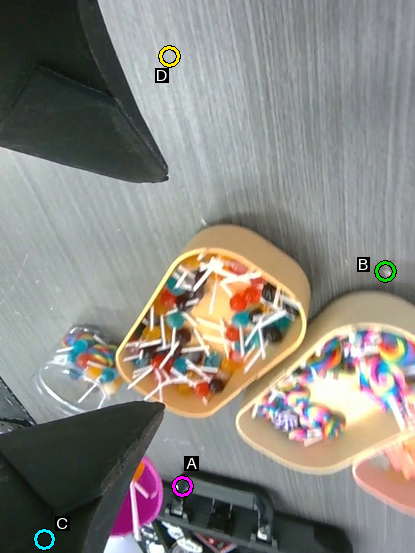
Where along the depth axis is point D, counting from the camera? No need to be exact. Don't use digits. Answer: twenty-two centimetres
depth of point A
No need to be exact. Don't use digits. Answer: forty-nine centimetres
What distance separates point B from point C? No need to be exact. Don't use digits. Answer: twenty-four centimetres
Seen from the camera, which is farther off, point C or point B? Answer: point B
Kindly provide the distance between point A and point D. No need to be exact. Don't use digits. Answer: forty-nine centimetres
